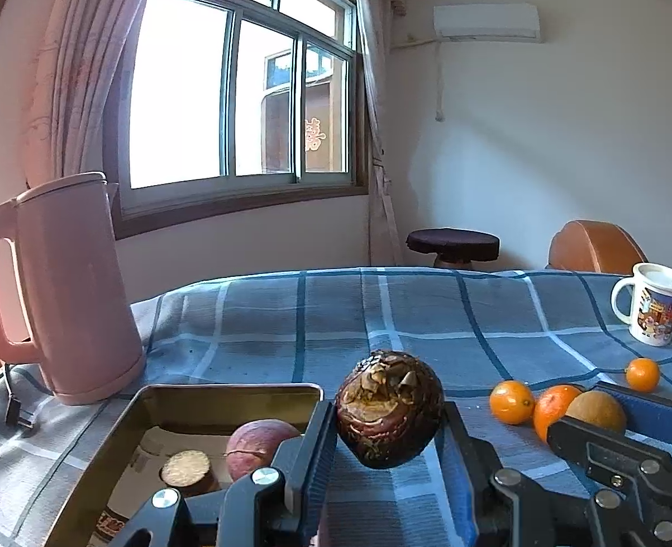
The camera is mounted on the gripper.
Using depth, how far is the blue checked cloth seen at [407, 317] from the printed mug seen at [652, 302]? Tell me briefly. Roughly 0.34 m in a straight line.
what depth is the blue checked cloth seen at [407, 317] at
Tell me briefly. The blue checked cloth seen at [407, 317] sits about 0.40 m away.
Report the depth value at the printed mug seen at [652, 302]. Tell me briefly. Around 0.31 m.
